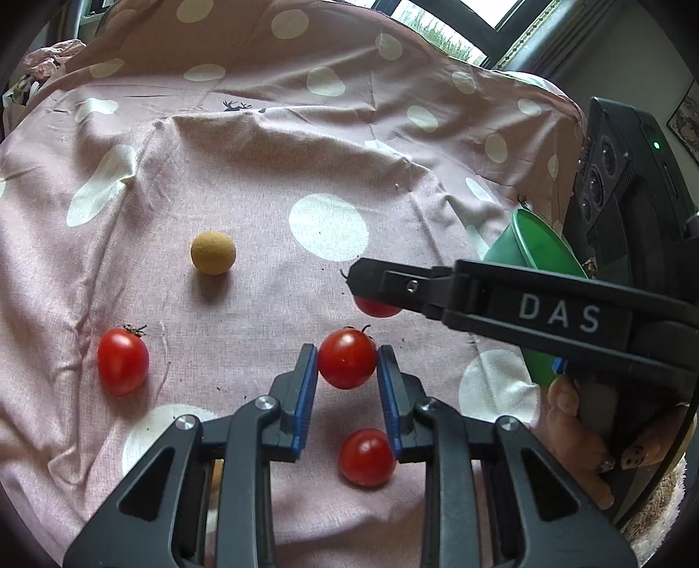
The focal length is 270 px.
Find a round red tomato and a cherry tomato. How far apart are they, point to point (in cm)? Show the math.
Round red tomato: pixel (348, 351), depth ≈ 11.3 cm
Cherry tomato: pixel (367, 462), depth ≈ 10.3 cm
Offset in the image plane ≈ 5.3 cm
Depth offset = 11.3 - 10.3 = 1.0 cm
Total distance = √(offset in the image plane² + depth offset²) = √(5.3² + 1.0²) = 5.4 cm
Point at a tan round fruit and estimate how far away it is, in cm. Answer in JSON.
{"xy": [212, 247], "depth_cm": 13.3}
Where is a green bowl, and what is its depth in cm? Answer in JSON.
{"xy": [520, 235], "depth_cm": 19.2}
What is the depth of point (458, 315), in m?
0.063
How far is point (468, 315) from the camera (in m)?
0.061
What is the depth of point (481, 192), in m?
0.418
